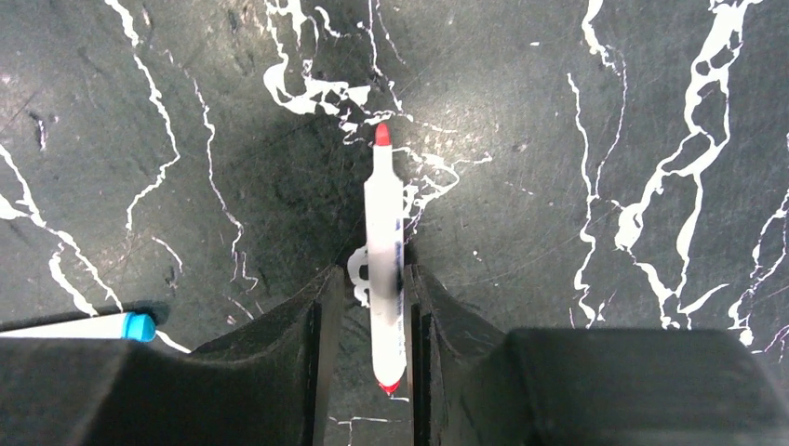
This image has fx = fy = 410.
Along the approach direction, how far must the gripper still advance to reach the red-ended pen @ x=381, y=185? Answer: 0.5in
